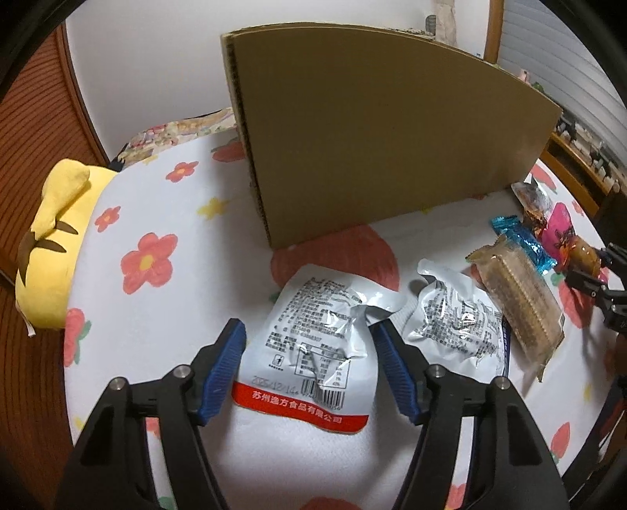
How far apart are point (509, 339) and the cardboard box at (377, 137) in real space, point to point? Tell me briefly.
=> Straight-line distance, point (509, 339) to the cardboard box at (377, 137): 14.6 cm.
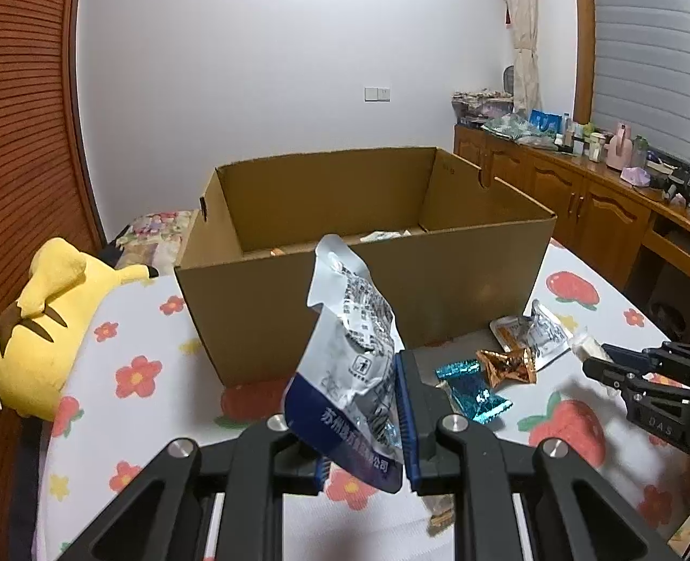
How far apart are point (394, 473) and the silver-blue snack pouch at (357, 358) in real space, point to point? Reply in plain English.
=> Straight-line distance, point (394, 473) to the silver-blue snack pouch at (357, 358): 4.0 cm.
